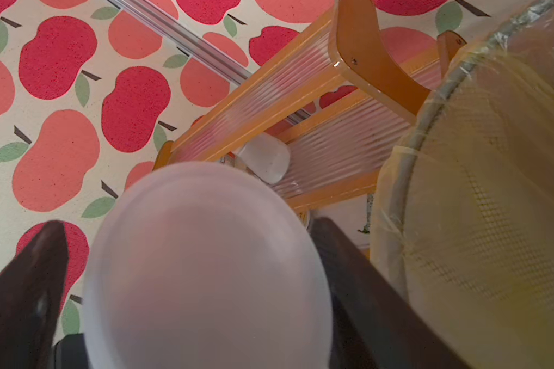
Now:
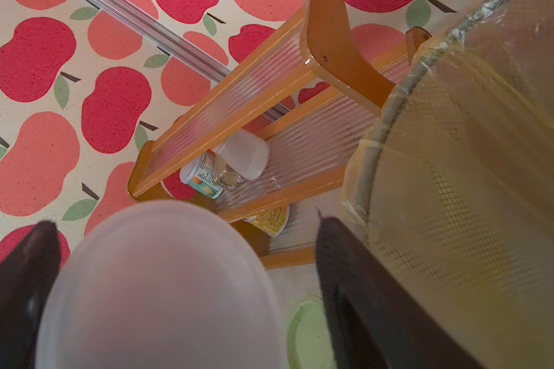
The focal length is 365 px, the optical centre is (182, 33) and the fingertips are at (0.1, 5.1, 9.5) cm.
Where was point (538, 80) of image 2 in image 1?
out of view
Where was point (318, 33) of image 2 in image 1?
[347, 35]
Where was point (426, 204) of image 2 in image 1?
[465, 215]
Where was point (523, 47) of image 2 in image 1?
out of view
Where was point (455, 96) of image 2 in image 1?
[496, 103]
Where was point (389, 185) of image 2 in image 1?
[424, 194]
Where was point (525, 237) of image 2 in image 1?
out of view
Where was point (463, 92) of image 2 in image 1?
[504, 99]
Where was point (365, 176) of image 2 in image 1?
[399, 184]
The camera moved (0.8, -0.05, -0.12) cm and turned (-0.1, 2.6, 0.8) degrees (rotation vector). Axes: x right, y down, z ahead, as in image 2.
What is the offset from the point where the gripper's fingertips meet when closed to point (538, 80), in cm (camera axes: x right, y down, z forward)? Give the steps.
In image 1: out of view, so can't triangulate
Depth ≈ 21.6 cm
Right of the camera ≈ 21.1 cm
Down from the camera ≈ 2.6 cm
Offset = (right, down, depth) - fingertips = (21.1, 2.6, 21.6) - (0.1, 5.1, 9.5) = (21.0, -2.5, 12.1) cm
Between the fingers? no
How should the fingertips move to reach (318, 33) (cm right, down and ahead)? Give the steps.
In image 1: (347, 35)
Lens distortion: small
Corrected for the turn = (347, 35) rotated by (0.1, -2.6, -0.8) degrees = (327, 32)
Disparity in x = 327 - 318 = 9 px, too small to triangulate
Depth ≈ 32.8 cm
Right of the camera = (x - centre x) · depth / focal length = (318 - 182) · 32.8 / 365 = 12.2 cm
Down from the camera = (y - centre y) · depth / focal length = (33 - 33) · 32.8 / 365 = 0.0 cm
Offset = (right, down, depth) - fingertips = (12.2, 0.0, 32.8) - (0.1, 5.1, 9.5) = (12.1, -5.1, 23.3) cm
Between the fingers? no
